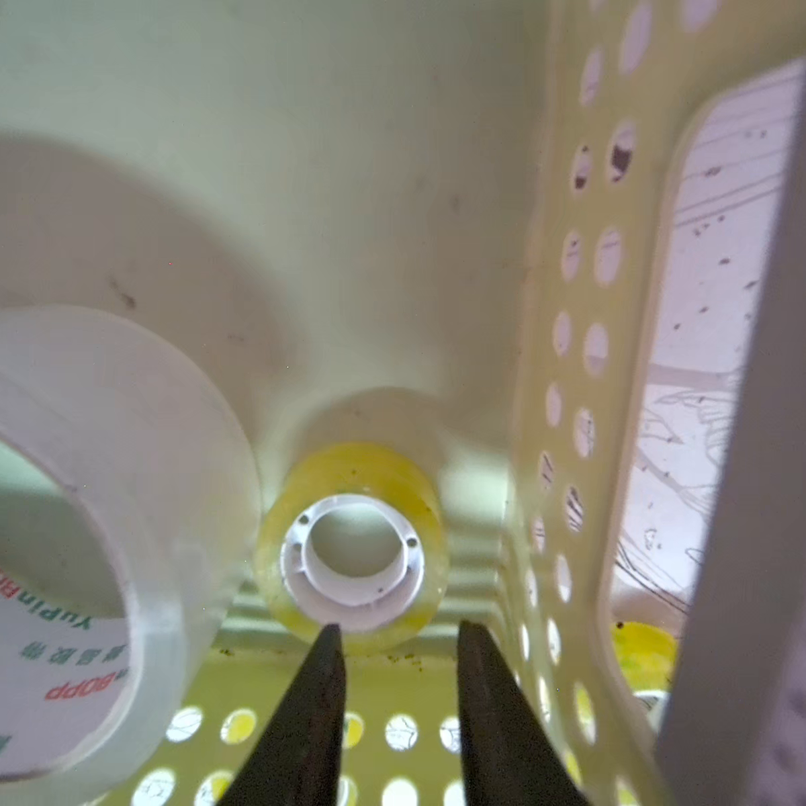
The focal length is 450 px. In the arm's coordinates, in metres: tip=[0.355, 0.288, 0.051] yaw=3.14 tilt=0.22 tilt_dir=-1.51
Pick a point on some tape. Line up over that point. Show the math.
Tape: pixel (350, 552)
Spot straight below the gripper: (407, 573)
Error right in the picture ~ -0.017 m
Error up in the picture ~ -0.002 m
Picture right, in the arm's axes = (cos(yaw), sin(yaw)) = (cos(3.14), sin(3.14)) = (-1.000, 0.002)
Picture up, in the arm's axes = (-sin(yaw), cos(yaw)) = (-0.002, -1.000)
Move = error right * picture right + error up * picture up = -0.017 * (-1.000, 0.002) + (-0.002) * (-0.002, -1.000) = (0.017, 0.002) m
Target = tip + move = (0.355, 0.288) + (0.017, 0.002) = (0.372, 0.290) m
Distance to move = sqrt(0.017**2 + 0.002**2) = 0.017 m
Lined up before moving (within 0.02 m)? 0.017 < 0.02, so yes
